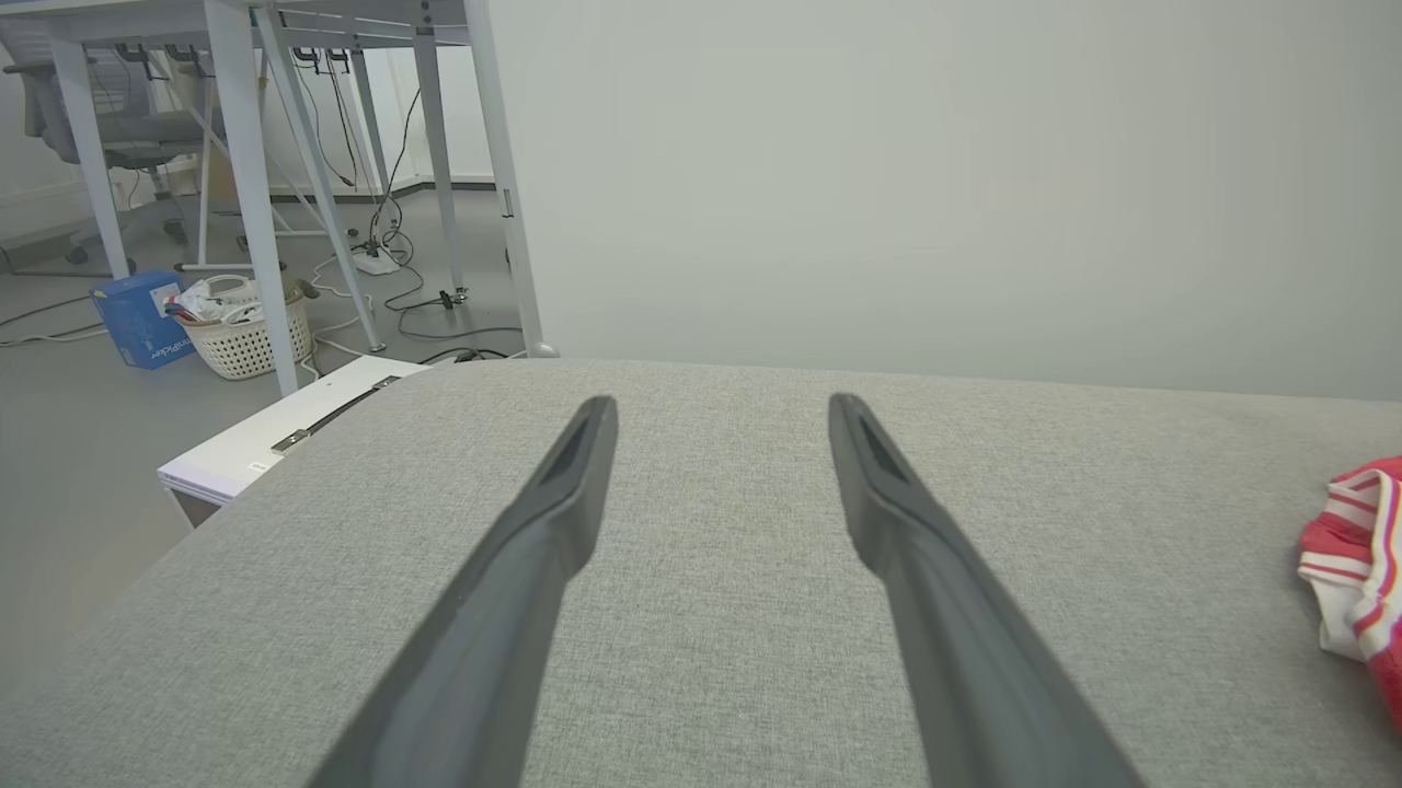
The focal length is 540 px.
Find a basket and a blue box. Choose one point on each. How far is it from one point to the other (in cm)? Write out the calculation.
Basket: at (231, 346), depth: about 114.2 cm
Blue box: at (148, 335), depth: about 119.6 cm
Gap across the image: about 26.4 cm
Depth gap = 119.6 - 114.2 = 5.4 cm
Distance = sqrt(gap across the image^2 + depth gap^2) = sqrt(26.4^2 + 5.4^2) = 26.9 cm
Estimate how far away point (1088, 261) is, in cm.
57.5
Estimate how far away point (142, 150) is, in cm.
177.5
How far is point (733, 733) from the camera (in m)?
0.197
